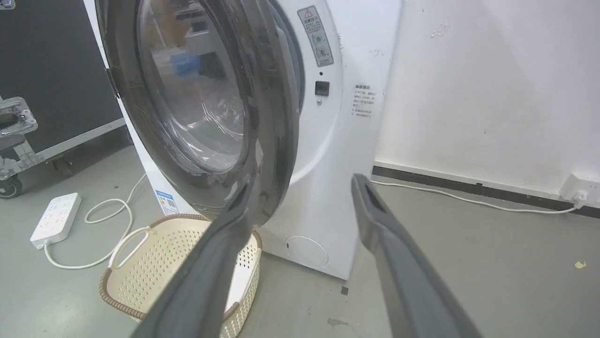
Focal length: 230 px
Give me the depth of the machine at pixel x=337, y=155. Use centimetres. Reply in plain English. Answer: From the viewpoint of this photo, the machine at pixel x=337, y=155 is 39.1cm away.
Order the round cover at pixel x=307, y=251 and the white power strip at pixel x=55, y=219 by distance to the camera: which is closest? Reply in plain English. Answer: In the depth comparison of the round cover at pixel x=307, y=251 and the white power strip at pixel x=55, y=219, the closer one is the round cover.
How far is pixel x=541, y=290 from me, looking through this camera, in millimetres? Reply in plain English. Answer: Seen from the camera, pixel x=541, y=290 lies at a depth of 552mm.
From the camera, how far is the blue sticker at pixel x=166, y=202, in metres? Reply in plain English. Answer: The range from the camera to the blue sticker at pixel x=166, y=202 is 0.702m.
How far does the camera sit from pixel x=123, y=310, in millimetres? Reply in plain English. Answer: The camera is separated from pixel x=123, y=310 by 394mm.
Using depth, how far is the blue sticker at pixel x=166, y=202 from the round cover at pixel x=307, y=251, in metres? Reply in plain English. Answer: A straight line from the blue sticker at pixel x=166, y=202 to the round cover at pixel x=307, y=251 would be 0.461m long.
